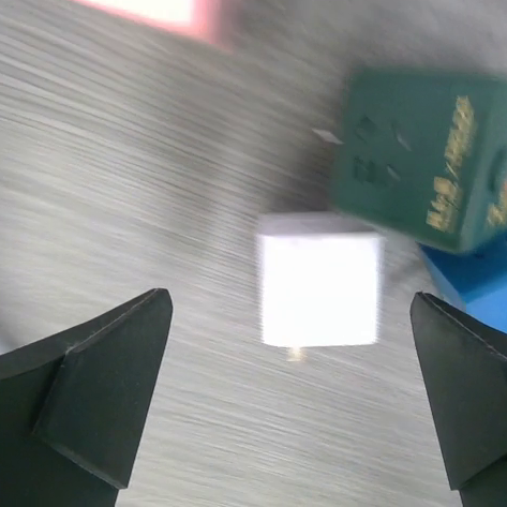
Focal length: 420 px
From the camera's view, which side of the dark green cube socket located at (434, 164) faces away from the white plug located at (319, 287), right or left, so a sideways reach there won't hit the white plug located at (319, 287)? right
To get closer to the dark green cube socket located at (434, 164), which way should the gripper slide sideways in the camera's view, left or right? right
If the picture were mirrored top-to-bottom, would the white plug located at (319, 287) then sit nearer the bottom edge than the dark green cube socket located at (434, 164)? no
